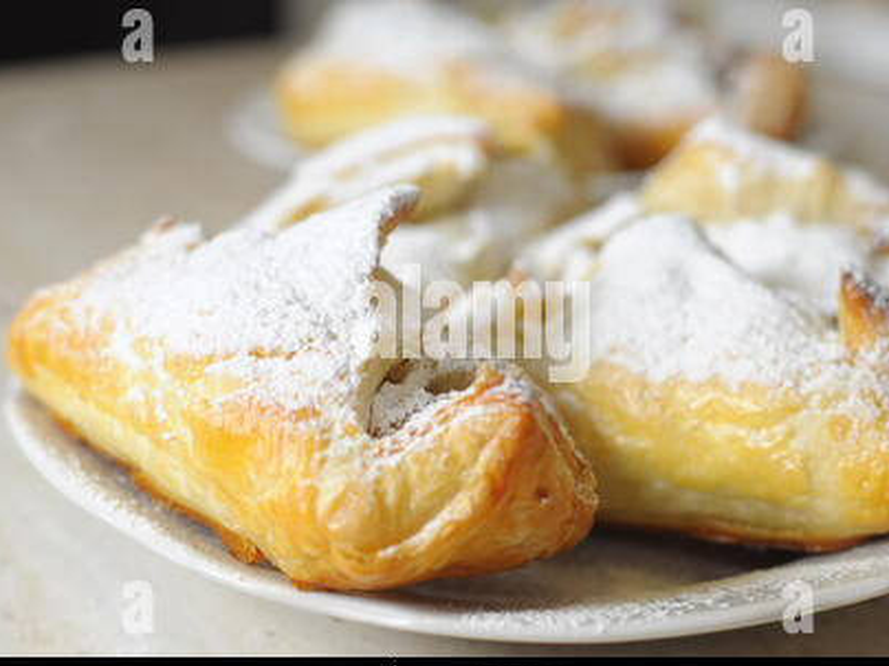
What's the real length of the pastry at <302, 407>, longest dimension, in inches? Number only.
3.7
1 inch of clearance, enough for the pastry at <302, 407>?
no
